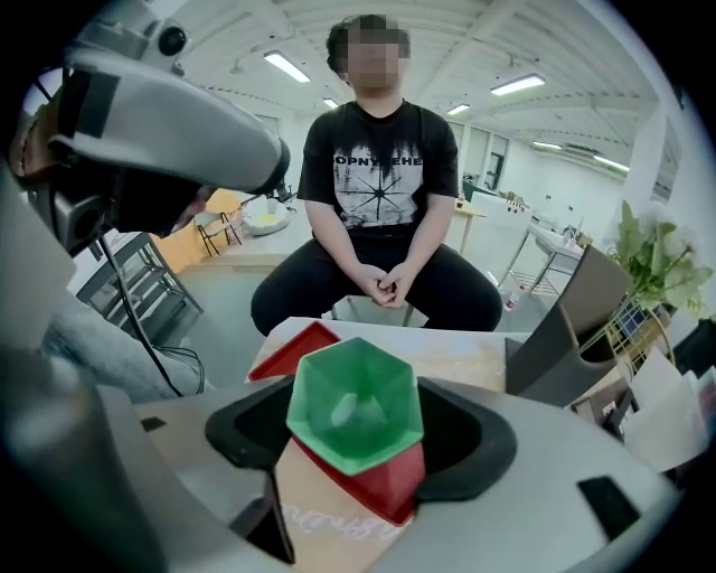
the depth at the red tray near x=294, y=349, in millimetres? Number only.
183

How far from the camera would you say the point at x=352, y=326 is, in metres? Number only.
0.216

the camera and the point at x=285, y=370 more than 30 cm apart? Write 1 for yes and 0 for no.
0

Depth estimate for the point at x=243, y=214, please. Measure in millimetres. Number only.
2214

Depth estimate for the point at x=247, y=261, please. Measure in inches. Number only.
71.7

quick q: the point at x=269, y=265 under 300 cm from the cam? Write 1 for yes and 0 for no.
1

